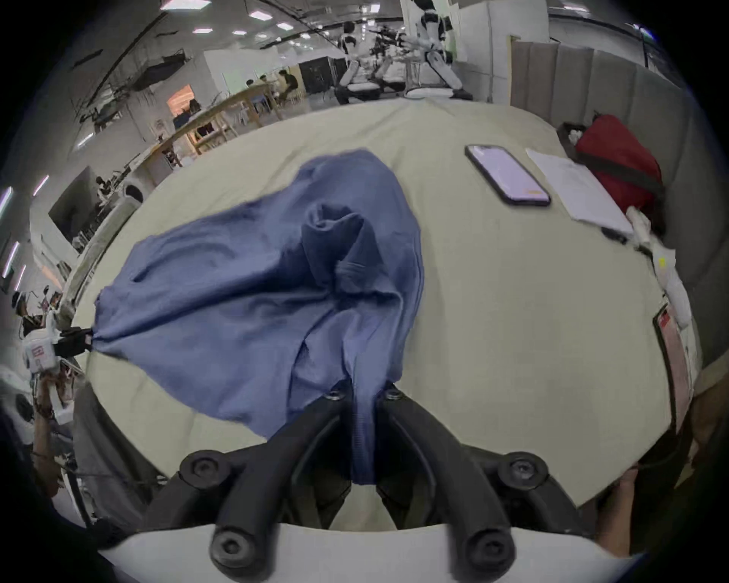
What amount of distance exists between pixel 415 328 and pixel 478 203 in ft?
0.553

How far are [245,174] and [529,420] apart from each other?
0.555 metres

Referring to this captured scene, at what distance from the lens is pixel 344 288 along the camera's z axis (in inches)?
5.23

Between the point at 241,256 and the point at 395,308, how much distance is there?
6.10 inches

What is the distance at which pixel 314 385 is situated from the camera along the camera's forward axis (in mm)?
105

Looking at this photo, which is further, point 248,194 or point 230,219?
point 248,194

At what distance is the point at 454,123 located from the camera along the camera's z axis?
1.221 feet

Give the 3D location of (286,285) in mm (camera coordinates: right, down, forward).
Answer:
(-56, -5, 149)

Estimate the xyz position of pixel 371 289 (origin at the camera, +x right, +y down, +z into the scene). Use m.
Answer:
(0.004, -0.001, 0.130)

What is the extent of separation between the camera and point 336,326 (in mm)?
122

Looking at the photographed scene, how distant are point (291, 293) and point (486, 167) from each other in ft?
0.978

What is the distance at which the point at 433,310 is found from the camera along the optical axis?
0.148 m

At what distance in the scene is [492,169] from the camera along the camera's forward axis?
0.767 ft

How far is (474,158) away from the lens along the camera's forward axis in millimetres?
260

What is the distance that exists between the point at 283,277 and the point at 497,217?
0.214 m

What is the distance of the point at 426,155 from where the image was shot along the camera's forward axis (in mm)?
282

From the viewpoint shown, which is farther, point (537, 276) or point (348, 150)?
point (348, 150)

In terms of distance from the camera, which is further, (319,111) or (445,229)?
(319,111)

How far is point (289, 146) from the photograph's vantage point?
1.364ft

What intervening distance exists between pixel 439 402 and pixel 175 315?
0.813 feet

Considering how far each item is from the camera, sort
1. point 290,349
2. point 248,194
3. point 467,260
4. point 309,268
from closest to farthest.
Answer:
1. point 290,349
2. point 309,268
3. point 467,260
4. point 248,194

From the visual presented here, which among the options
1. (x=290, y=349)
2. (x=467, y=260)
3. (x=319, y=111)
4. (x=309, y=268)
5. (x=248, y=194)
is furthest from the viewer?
(x=319, y=111)

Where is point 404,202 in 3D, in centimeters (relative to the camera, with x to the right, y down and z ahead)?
(4.1, -9.1, 20.4)
